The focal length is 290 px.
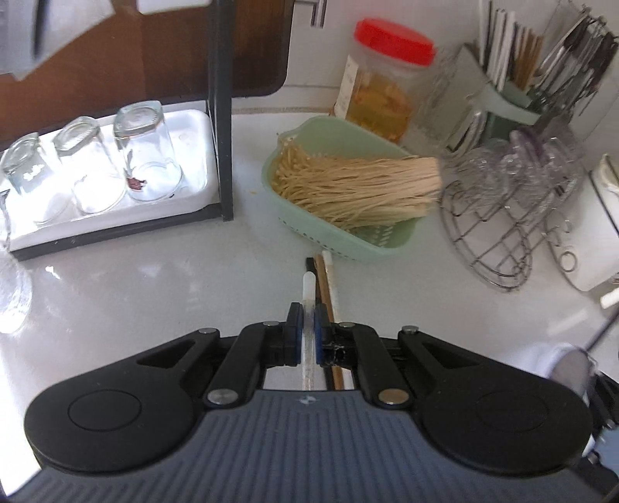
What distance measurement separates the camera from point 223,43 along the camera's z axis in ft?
0.42

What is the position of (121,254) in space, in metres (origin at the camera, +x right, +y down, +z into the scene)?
(-0.174, 0.010, 0.229)

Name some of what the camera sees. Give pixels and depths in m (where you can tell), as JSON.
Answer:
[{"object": "white chopstick", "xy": [308, 288]}, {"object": "cutlery holder", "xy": [514, 92], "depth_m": 0.304}, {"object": "red-lidded jar", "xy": [382, 89], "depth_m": 0.274}, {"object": "white tray", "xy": [193, 120], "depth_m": 0.309}, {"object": "wire glass rack", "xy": [503, 231]}]

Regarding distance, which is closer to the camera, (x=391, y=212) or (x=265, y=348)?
(x=265, y=348)

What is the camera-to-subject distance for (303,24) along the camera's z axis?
22.6 centimetres

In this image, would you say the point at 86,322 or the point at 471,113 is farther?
the point at 471,113

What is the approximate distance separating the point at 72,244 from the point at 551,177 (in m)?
0.56

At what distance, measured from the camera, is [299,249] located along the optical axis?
271 mm

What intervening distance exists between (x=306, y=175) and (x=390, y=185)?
7.1 centimetres

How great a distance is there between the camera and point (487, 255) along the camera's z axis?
0.32 m

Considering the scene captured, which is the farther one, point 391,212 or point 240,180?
point 240,180

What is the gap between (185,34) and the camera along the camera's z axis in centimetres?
18.3

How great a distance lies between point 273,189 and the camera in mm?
233

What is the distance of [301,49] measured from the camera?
0.30 m

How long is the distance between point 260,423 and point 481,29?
432mm

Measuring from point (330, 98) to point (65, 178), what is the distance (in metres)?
0.35

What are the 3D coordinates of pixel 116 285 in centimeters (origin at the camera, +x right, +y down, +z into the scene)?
(-17.1, 3.7, 21.4)

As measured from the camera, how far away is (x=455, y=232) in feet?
1.06
